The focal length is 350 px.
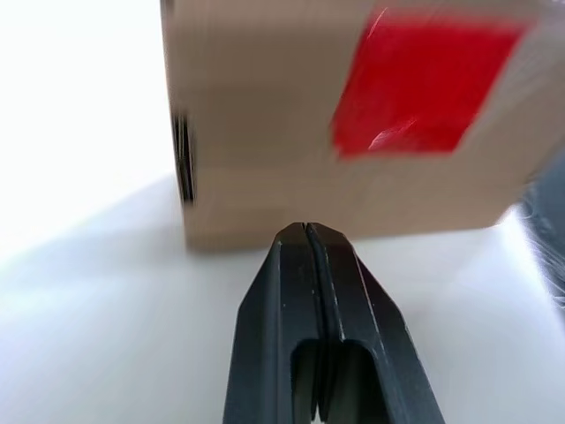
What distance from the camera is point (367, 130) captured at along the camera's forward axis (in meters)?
0.091

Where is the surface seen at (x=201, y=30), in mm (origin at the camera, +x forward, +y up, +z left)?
(65, 35, 15)

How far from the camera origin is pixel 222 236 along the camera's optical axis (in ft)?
0.360

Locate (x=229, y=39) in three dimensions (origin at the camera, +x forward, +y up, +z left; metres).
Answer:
(0.067, 0.034, 0.010)

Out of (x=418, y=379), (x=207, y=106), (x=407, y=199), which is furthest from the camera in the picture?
(x=407, y=199)

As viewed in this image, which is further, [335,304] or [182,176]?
[182,176]

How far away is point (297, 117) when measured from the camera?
0.084 meters

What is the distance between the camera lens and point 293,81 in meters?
0.078

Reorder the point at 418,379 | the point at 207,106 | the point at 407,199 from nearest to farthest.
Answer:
the point at 418,379
the point at 207,106
the point at 407,199

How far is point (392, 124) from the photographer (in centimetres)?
9.2

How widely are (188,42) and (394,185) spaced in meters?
0.071

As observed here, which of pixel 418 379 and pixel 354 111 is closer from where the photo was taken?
pixel 418 379

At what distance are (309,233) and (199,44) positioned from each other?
0.045 m

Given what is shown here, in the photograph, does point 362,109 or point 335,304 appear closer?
point 335,304

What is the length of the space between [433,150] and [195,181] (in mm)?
68

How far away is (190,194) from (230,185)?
12 millimetres

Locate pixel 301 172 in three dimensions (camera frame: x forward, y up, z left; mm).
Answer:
(96, 11, -5)

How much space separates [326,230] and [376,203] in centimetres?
3.8

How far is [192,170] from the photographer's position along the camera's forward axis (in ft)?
0.294

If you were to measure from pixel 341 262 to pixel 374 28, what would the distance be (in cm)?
4.9

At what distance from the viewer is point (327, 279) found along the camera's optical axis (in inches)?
2.57

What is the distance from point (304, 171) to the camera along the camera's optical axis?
9.6 cm

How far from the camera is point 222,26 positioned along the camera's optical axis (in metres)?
0.065
